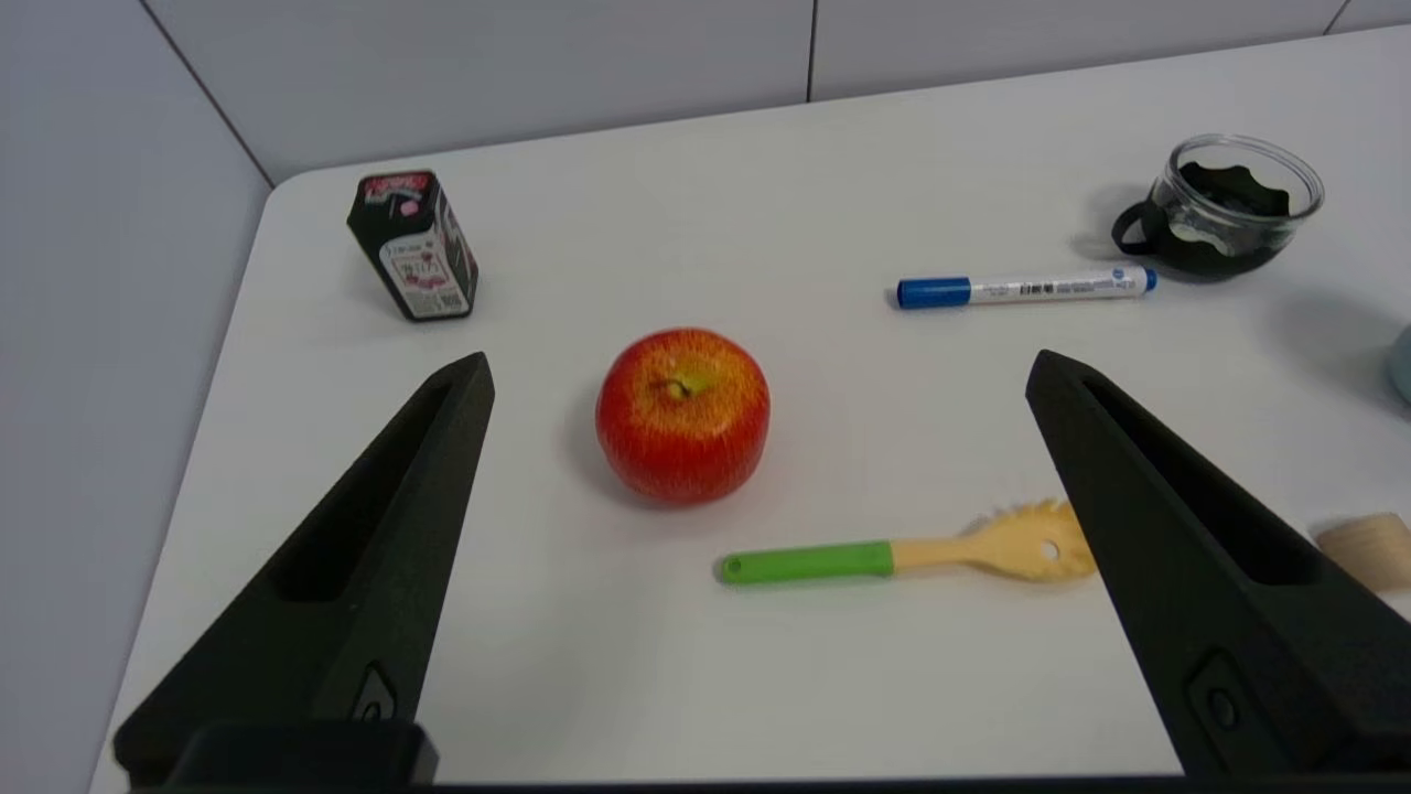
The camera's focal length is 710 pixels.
camera to the apple distance pls
Answer in centimeters. Just the number. -> 30.2
What's the grasp width for the apple in centimeters? Just the number. -> 7.4
